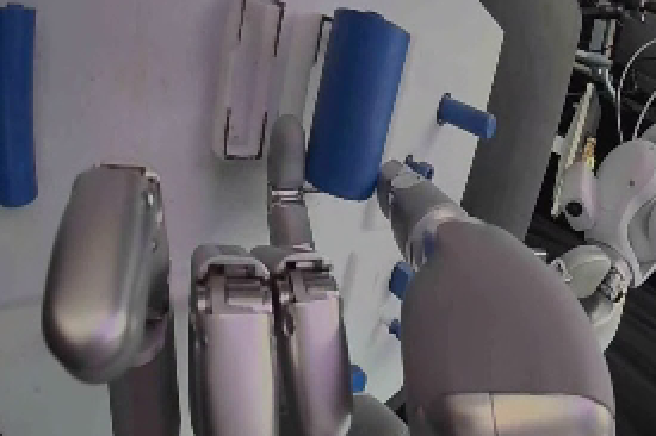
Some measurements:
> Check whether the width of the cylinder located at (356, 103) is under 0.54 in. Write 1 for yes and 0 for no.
0
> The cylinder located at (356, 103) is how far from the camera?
116 mm.
